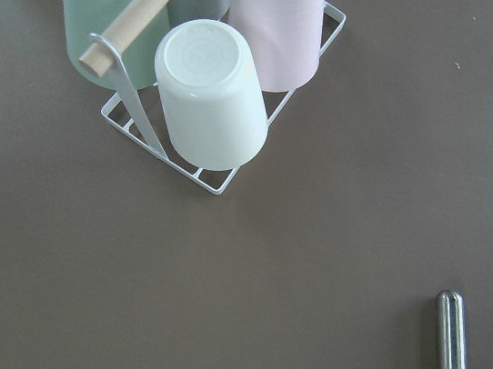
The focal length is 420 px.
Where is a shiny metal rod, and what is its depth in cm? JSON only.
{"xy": [450, 302], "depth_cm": 38.0}
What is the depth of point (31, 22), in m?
0.412
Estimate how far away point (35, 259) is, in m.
0.369
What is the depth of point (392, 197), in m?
0.412
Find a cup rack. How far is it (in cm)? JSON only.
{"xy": [127, 95], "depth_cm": 27.8}
